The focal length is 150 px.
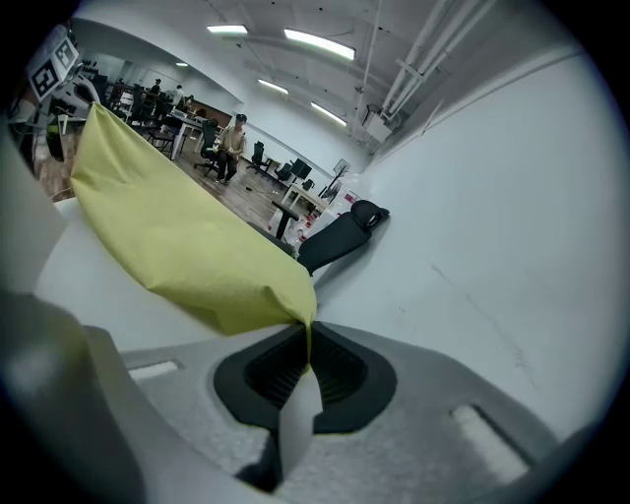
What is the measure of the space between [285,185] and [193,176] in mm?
3748

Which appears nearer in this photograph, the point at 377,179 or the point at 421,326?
the point at 421,326

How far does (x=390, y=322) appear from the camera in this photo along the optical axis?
0.338 m

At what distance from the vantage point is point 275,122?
4.639 meters

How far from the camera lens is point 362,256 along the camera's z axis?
756 millimetres

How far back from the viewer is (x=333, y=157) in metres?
5.024

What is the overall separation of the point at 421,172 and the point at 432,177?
0.567 feet

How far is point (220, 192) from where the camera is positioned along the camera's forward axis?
2223 mm

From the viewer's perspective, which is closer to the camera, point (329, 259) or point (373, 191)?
point (329, 259)

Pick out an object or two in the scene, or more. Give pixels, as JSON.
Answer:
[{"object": "cloth", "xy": [187, 246]}]

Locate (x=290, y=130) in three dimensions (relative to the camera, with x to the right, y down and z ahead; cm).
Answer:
(-88.2, -444.9, 472.7)

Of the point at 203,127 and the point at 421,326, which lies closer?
the point at 421,326

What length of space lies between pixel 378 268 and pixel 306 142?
19.478 feet

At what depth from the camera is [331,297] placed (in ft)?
2.506

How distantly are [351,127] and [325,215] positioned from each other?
4.309 meters

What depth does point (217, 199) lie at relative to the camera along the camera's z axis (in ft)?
6.530

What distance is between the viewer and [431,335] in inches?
8.66

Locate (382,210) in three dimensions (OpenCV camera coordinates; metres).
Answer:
(0.360, -0.199, 0.731)
